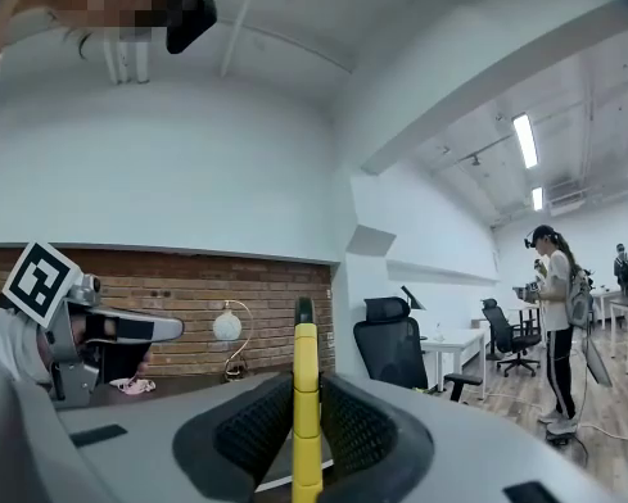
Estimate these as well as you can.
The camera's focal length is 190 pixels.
Taking 2 metres as the threshold, is the surface at 441,205 beyond it from the camera? Yes or no? yes
Work out whether the surface at 253,282 or the surface at 378,271 is the more distant one. surface at 378,271
Seen from the camera, which is farther off, the surface at 328,339 or the surface at 280,121? surface at 280,121
What is the distance between the camera and the surface at 320,309? Answer in metres. Number only. 1.32
